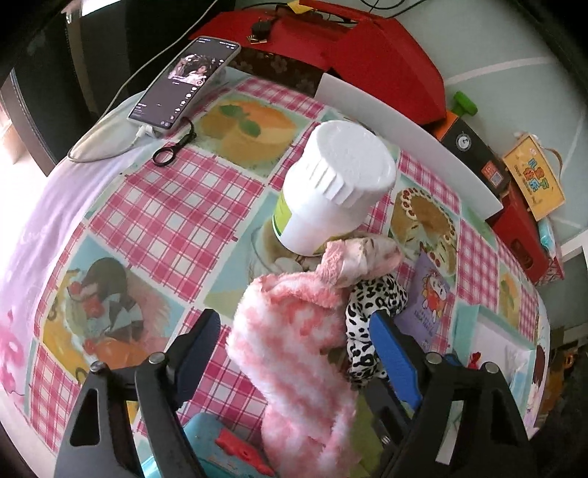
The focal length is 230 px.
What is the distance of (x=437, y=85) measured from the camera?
27.3cm

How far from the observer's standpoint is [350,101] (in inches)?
11.49

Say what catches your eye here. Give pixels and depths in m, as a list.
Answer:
- checked pink tablecloth [158,217]: 0.162 m
- fluffy pink-and-white knitted sock [294,342]: 0.134 m
- white bottle [331,191]: 0.104 m

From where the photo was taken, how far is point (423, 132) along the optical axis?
0.901ft

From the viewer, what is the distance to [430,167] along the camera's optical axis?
0.312 m

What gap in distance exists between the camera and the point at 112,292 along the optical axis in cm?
13.1

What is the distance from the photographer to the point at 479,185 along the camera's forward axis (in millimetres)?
285

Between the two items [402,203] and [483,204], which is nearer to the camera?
[402,203]

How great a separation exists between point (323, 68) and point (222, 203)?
0.960 ft

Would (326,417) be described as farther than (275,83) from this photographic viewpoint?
No

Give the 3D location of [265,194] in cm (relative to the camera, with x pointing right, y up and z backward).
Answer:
(-2.5, 5.3, -19.9)

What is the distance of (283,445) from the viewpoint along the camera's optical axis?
10.6 centimetres

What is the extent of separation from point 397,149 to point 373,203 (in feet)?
0.734

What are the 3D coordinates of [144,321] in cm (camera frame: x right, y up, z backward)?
(-10.9, -5.1, -13.5)

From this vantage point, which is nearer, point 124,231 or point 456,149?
point 124,231

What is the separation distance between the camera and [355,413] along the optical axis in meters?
0.119

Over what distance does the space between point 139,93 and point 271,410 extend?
15.24 inches

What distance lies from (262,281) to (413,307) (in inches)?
5.02
